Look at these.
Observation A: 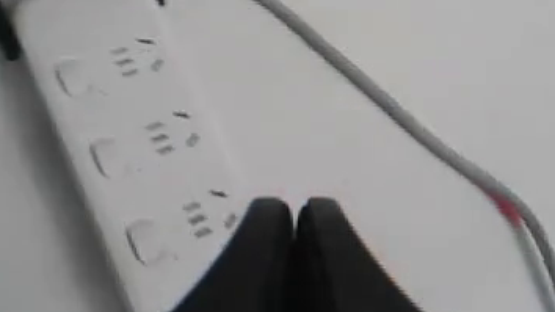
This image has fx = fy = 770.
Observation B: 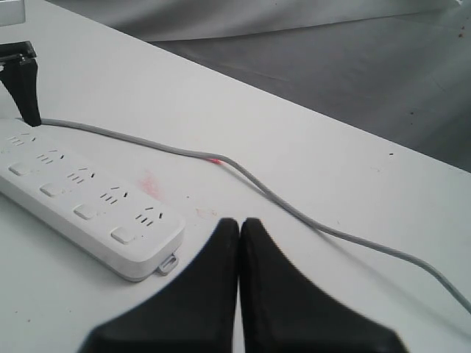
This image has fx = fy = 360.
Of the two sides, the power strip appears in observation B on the left.
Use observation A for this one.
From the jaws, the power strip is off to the left as seen in the photo.
